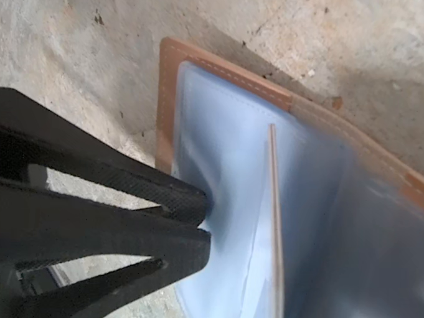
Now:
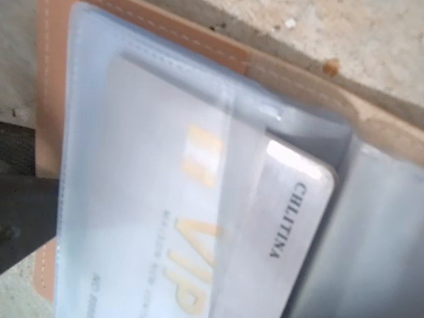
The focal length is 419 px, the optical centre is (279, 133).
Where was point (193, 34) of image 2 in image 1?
[251, 80]
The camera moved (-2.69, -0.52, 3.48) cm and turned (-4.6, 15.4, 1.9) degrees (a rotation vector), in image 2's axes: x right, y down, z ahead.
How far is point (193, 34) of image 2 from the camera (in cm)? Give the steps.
Match in image 1: (251, 80)
Lens distortion: small, but non-square pixels can throw off triangulation
Depth ≈ 9.5 cm
